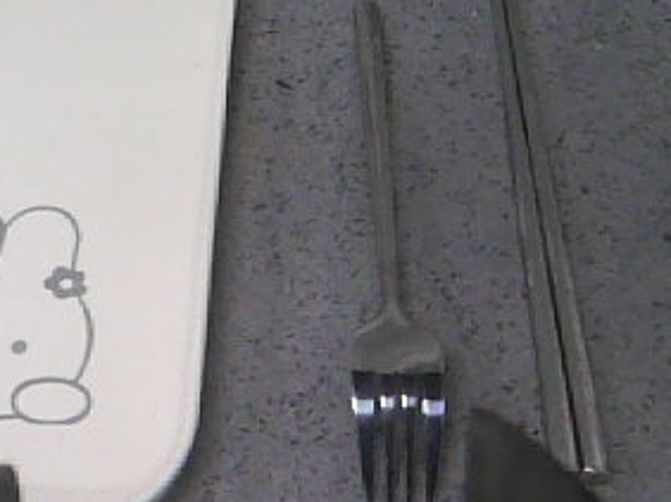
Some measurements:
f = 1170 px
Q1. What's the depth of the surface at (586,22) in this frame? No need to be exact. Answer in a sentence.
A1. Relative to the camera, the surface at (586,22) sits at a depth of 40 centimeters.

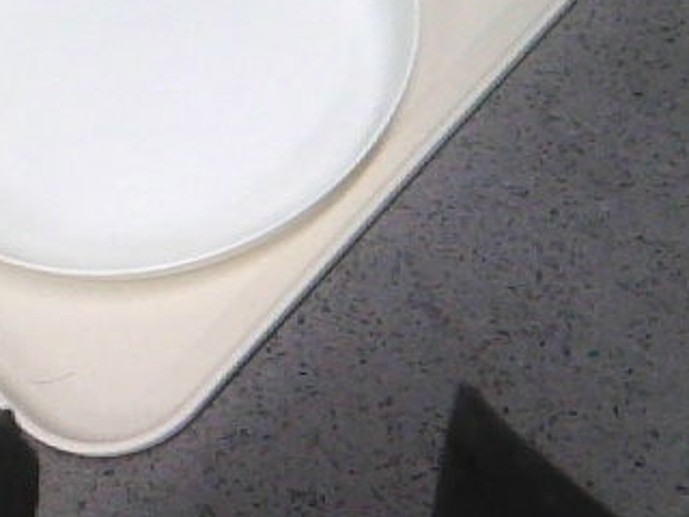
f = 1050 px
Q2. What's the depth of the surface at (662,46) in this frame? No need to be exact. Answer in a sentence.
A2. Relative to the camera, the surface at (662,46) sits at a depth of 35 centimeters.

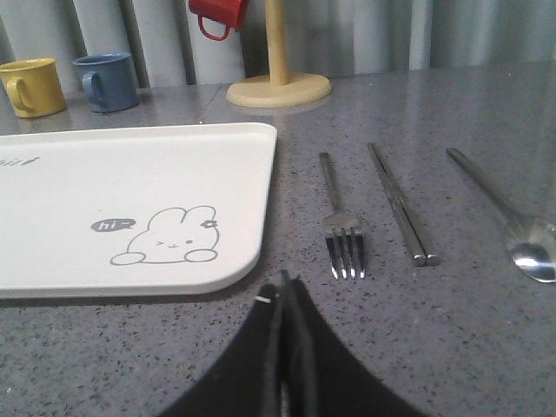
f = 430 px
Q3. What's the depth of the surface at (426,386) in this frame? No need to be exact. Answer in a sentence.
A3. Relative to the camera, the surface at (426,386) sits at a depth of 18 centimeters.

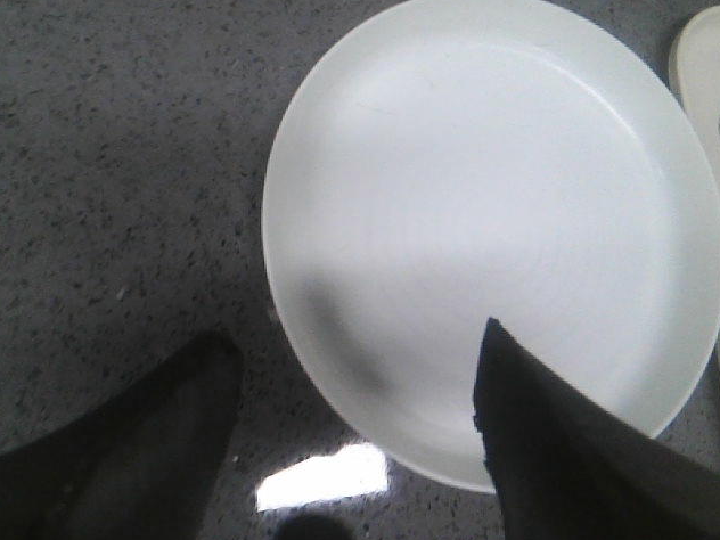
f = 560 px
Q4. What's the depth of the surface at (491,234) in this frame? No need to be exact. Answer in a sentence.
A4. Relative to the camera, the surface at (491,234) sits at a depth of 23 centimeters.

